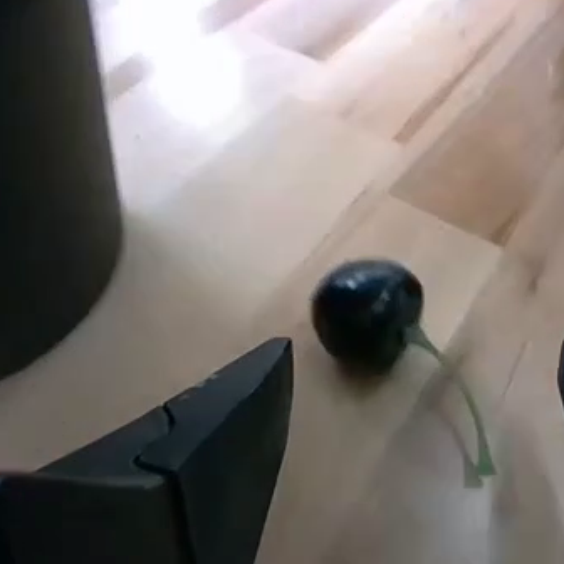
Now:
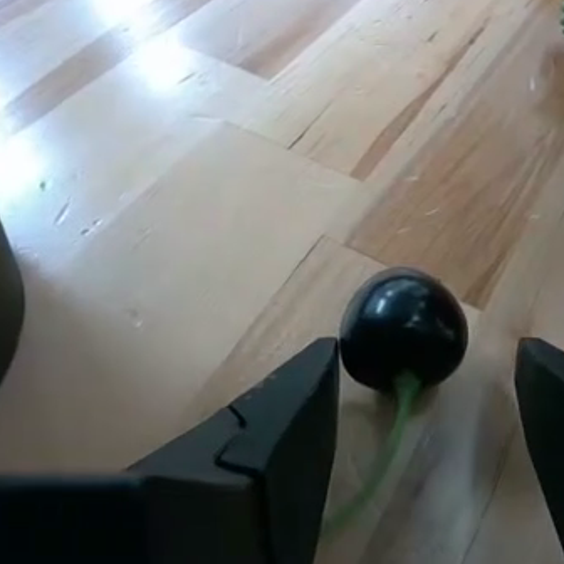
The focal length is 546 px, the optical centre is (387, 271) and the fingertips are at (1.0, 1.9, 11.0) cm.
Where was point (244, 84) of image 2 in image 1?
[302, 65]
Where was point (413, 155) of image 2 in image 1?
[447, 126]
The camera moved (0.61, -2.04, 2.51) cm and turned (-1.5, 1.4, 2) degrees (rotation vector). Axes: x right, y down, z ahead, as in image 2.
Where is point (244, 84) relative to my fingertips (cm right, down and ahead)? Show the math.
Match in image 1: (302, 65)
Lens distortion: small
Without the rotation = (302, 65) rotated by (1.5, -1.4, -2) degrees = (280, 51)
Parallax in x = 280 - 244 = 36 px
Pixels from centre = 280 - 387 = -107 px
Depth = (focal length · move right - pixels from centre · move ahead) / parallax = (546 · 0.61 - (-107) · 2.51) / 36 = (333.06 - (-268.57)) / 36 = 601.63 / 36 = 16.7 cm
Right of the camera = (x - centre x) · depth / focal length = (244 - 387) · 16.7 / 546 = -4.4 cm
Down from the camera = (y - centre y) · depth / focal length = (84 - 271) · 16.7 / 546 = -5.7 cm
From the fingertips = (right, down, depth) - fingertips = (-4.4, -5.7, 16.7) - (1.0, 1.9, 11.0) = (-5.4, -7.6, 5.7) cm
Would the fingertips close on that exact spot? no
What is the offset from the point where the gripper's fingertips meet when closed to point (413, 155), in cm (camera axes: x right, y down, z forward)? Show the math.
Match in image 1: (447, 126)
Lens distortion: small
Without the rotation = (447, 126) rotated by (1.5, -1.4, -2) degrees = (429, 109)
Parallax in y = 109 - 155 = -46 px
Pixels from centre = 109 - 271 = -162 px
Depth = (focal length · move down - pixels from centre · move ahead) / parallax = (546 · (-2.04) - (-162) · 2.51) / (-46) = (-1113.84 - (-406.62)) / (-46) = -707.22 / (-46) = 15.4 cm
Right of the camera = (x - centre x) · depth / focal length = (413 - 387) · 15.4 / 546 = 0.7 cm
Down from the camera = (y - centre y) · depth / focal length = (155 - 271) · 15.4 / 546 = -3.3 cm
From the fingertips = (right, down, depth) - fingertips = (0.7, -3.3, 15.4) - (1.0, 1.9, 11.0) = (-0.3, -5.2, 4.4) cm
Would the fingertips close on that exact spot? no
